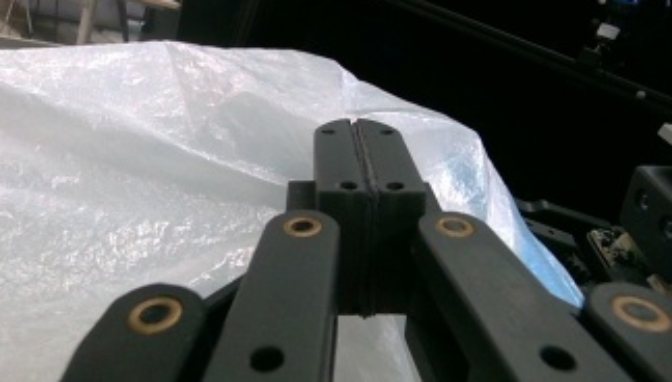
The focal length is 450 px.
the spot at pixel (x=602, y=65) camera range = 1.028 m
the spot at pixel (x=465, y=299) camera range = 0.062 m
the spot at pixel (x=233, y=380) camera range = 0.049 m
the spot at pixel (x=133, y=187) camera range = 0.161 m
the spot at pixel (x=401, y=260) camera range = 0.092 m
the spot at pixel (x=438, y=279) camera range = 0.071 m
